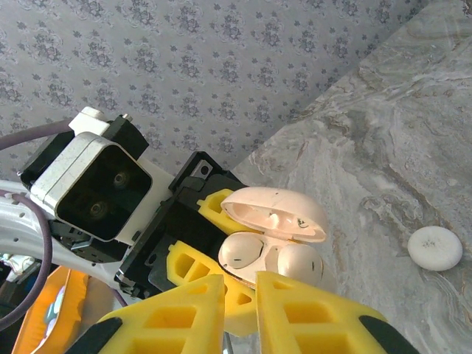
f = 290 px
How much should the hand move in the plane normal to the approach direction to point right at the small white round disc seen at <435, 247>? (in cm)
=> Right 21.0 centimeters, down 12.4 centimeters.
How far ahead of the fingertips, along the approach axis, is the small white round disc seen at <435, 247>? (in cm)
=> 17.2 centimeters.
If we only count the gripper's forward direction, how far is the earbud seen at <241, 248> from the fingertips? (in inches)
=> 1.4 inches.
